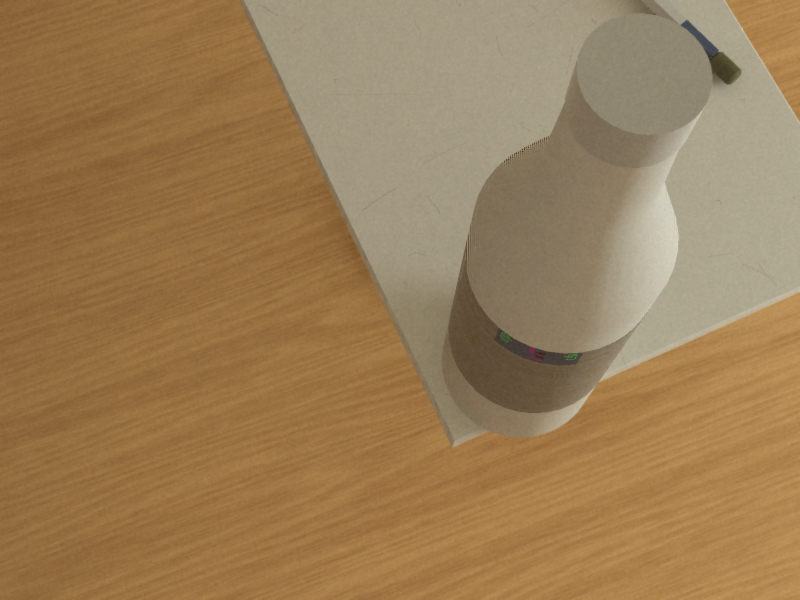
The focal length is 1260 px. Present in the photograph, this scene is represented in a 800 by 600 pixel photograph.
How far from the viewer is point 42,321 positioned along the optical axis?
63.3 cm

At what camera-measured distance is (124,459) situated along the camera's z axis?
611mm

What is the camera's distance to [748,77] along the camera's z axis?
53.9 cm

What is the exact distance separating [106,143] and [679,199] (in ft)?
1.015

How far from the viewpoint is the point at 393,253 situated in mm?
508

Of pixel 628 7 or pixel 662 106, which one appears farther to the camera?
pixel 628 7

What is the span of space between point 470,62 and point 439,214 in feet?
0.235

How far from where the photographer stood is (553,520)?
1.996 ft

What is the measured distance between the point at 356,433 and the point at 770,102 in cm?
24.8

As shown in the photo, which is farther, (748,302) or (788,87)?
(788,87)

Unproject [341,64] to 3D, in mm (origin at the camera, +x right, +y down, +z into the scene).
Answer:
(-25, -100, 535)

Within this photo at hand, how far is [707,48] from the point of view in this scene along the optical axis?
0.534 meters

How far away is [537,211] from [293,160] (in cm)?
35.2

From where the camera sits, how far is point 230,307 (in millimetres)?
638

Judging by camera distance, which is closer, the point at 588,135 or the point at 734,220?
the point at 588,135

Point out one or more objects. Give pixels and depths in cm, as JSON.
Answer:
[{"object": "bottle", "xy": [575, 232], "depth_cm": 32.4}]

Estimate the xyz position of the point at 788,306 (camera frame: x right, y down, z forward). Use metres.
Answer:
(0.200, 0.003, 0.648)

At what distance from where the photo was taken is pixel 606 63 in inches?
10.91
